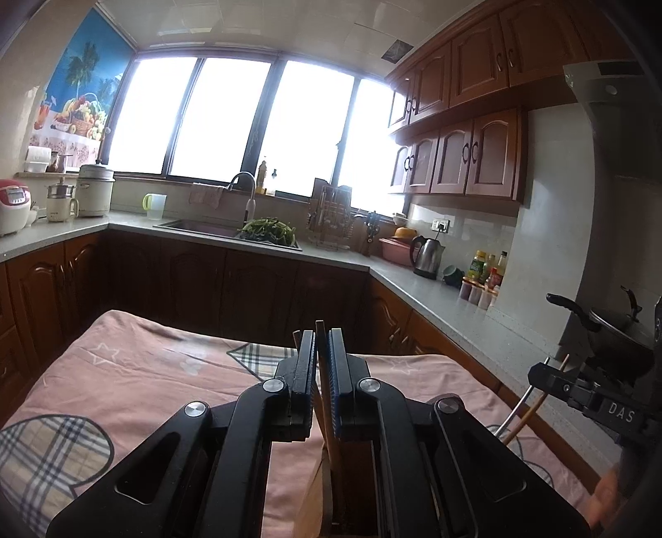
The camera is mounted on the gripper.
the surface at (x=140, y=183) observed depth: 1.5 m
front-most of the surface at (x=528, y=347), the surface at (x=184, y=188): The surface at (x=528, y=347)
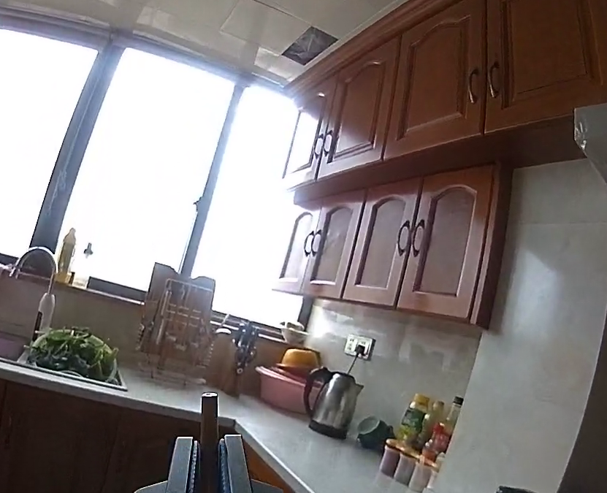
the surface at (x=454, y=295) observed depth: 1.1 m
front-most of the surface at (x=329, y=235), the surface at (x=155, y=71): The surface at (x=329, y=235)
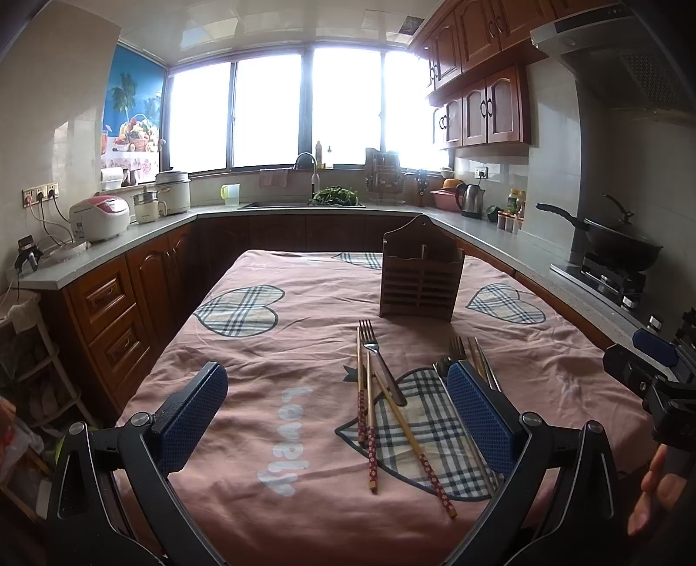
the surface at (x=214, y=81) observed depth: 1.8 m
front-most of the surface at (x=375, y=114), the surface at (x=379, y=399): The surface at (x=379, y=399)
